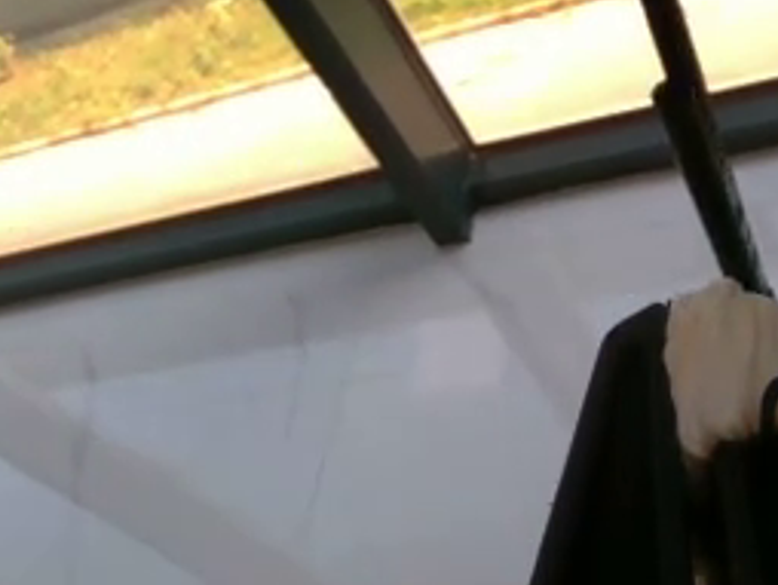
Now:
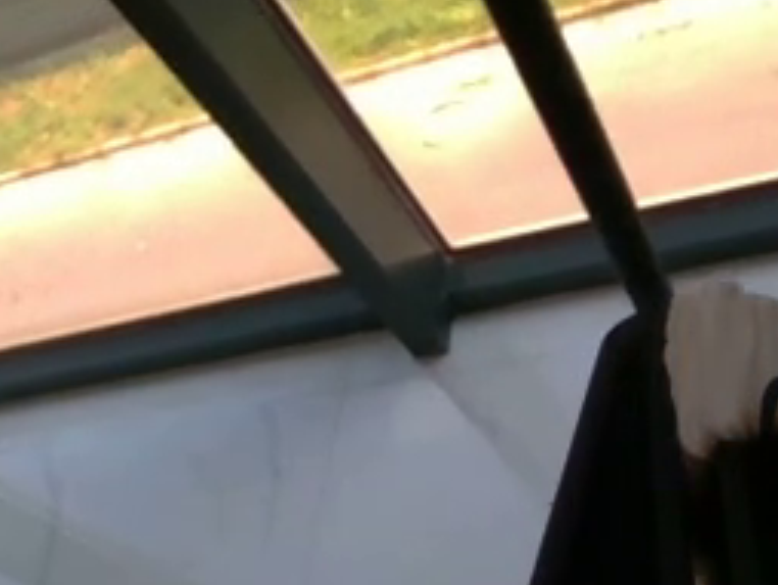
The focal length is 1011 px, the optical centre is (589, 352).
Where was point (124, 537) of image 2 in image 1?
[152, 428]
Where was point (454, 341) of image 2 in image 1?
[476, 231]
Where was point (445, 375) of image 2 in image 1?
[466, 262]
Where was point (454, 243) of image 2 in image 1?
[478, 140]
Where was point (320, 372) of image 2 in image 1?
[349, 272]
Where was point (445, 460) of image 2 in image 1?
[472, 351]
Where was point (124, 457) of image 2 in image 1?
[154, 355]
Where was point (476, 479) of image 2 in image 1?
[502, 368]
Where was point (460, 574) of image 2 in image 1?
[485, 455]
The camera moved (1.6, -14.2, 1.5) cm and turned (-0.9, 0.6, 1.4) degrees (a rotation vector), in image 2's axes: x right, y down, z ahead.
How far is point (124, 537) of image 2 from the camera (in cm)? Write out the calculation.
Same point in image 1: (152, 428)
Lens distortion: small
Corrected for the turn = (152, 428) rotated by (0.9, -0.6, -1.4) degrees = (142, 423)
Shift in y = 423 - 537 = -114 px
Pixels from centre = 423 - 352 = 71 px
Depth = (focal length · move down - pixels from centre · move ahead) / shift = (1011 · (-14.2) - 71 · 1.5) / (-114) = (-14356.2 - 106.5) / (-114) = -14462.7 / (-114) = 126.9 cm
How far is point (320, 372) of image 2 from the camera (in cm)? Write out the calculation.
Same point in image 1: (349, 272)
Lens distortion: small
Corrected for the turn = (349, 272) rotated by (0.9, -0.6, -1.4) degrees = (335, 262)
Shift in y = 262 - 372 = -110 px
Pixels from centre = 262 - 352 = -90 px
Depth = (focal length · move down - pixels from centre · move ahead) / shift = (1011 · (-14.2) - (-90) · 1.5) / (-110) = (-14356.2 - (-135)) / (-110) = -14221.2 / (-110) = 129.3 cm
